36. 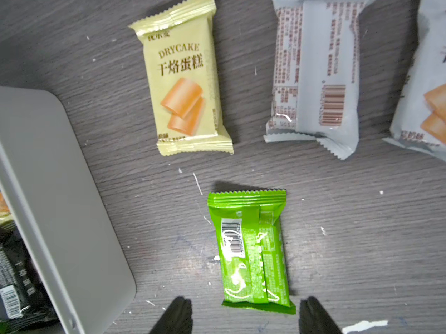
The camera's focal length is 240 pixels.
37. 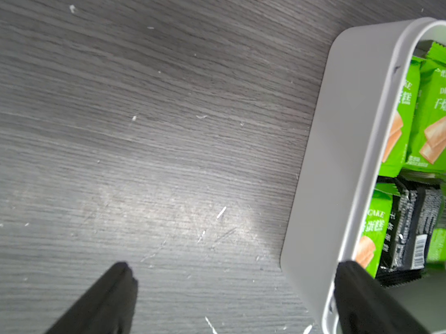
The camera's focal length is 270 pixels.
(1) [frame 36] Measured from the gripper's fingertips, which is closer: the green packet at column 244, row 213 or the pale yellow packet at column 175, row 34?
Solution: The green packet.
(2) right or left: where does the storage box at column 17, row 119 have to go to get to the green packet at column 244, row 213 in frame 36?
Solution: Right.
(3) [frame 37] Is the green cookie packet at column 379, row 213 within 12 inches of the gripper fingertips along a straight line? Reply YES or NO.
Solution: YES.
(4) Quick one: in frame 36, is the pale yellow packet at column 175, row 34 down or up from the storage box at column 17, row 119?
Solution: Up.
